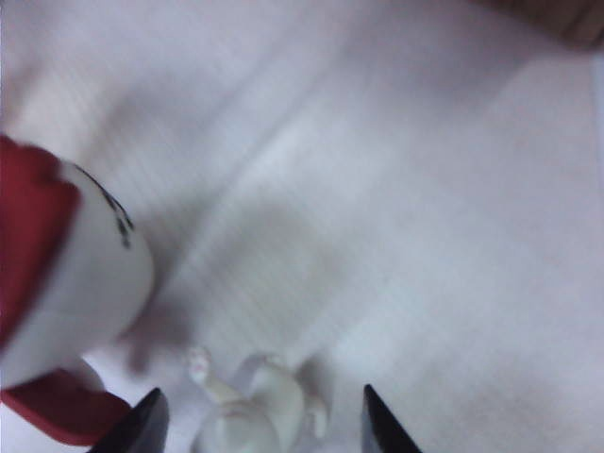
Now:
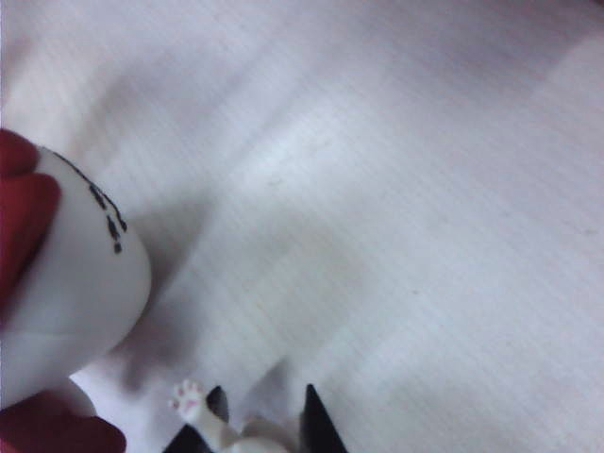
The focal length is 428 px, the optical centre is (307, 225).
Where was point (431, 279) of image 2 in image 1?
[400, 268]
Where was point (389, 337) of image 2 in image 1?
[363, 319]
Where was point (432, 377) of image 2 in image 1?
[401, 352]
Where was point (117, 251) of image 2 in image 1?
[126, 247]
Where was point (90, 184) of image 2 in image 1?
[103, 187]
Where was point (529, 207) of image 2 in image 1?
[483, 204]
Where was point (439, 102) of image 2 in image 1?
[406, 115]
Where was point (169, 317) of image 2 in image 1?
[170, 307]
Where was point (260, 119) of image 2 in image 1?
[251, 132]
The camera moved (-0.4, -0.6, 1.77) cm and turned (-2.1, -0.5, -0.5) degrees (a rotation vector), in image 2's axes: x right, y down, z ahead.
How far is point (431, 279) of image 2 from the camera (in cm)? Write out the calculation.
In image 1: (400, 268)
Lens distortion: small
Corrected for the turn = (400, 268) rotated by (2.1, 0.5, 0.5) degrees = (403, 253)
Parallax in x = 403 - 431 = -28 px
Pixels from centre = 403 - 307 = 96 px
Depth = (focal length * move right - pixels from centre * move ahead) / parallax = (428 * (-0.4) - 96 * 1.77) / (-28) = (-171.2 - 169.92) / (-28) = -341.12 / (-28) = 12.2 cm
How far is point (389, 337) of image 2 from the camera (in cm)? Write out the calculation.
In image 1: (363, 319)
Lens distortion: small
Corrected for the turn = (363, 319) rotated by (2.1, 0.5, 0.5) degrees = (366, 303)
Parallax in y = 303 - 337 = -34 px
Pixels from centre = 303 - 225 = 78 px
Depth = (focal length * move down - pixels from centre * move ahead) / parallax = (428 * (-0.6) - 78 * 1.77) / (-34) = (-256.8 - 138.06) / (-34) = -394.86 / (-34) = 11.6 cm
